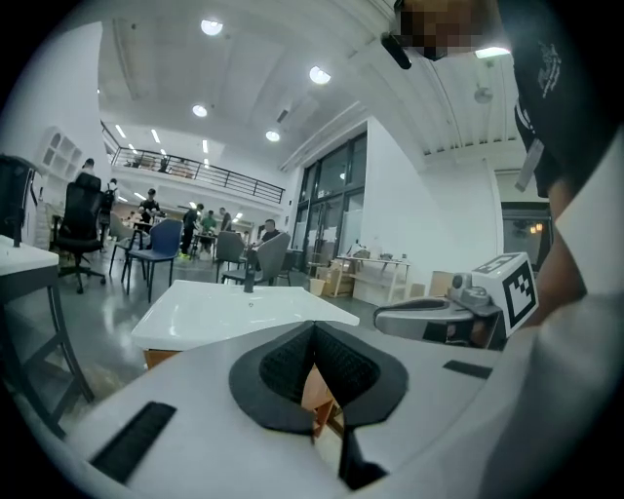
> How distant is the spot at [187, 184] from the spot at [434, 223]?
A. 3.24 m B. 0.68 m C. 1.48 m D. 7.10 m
D
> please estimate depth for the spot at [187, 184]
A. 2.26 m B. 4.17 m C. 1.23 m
B
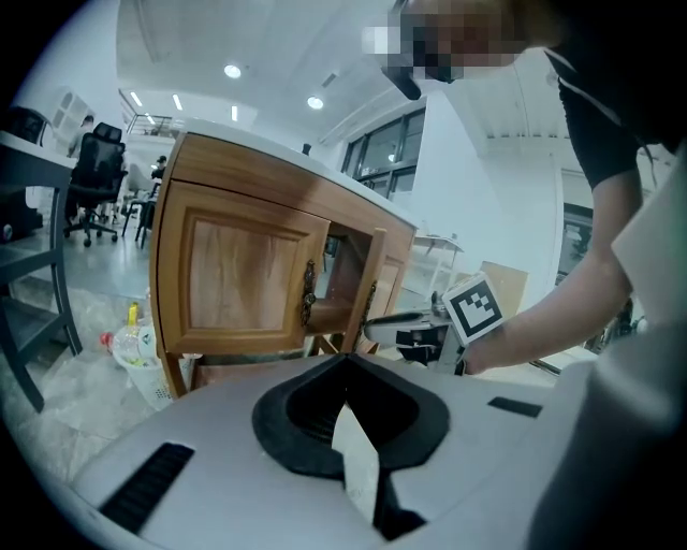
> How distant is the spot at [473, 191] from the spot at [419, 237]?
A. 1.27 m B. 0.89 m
A
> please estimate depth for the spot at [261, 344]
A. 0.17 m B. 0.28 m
B
